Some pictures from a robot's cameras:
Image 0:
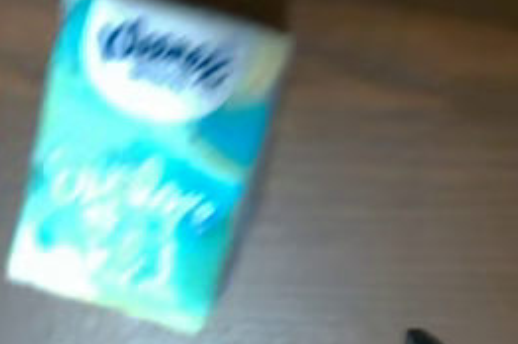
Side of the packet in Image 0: left.
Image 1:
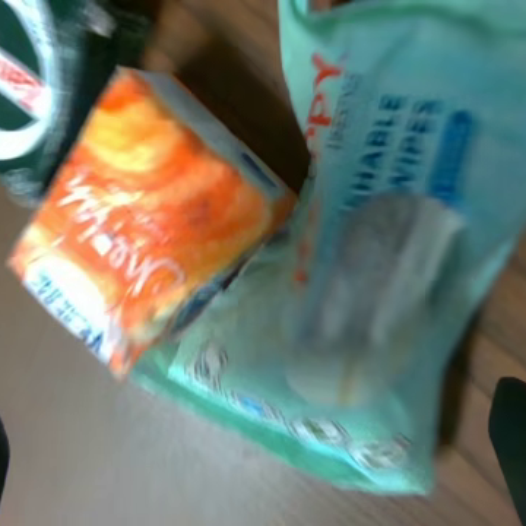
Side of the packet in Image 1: left.
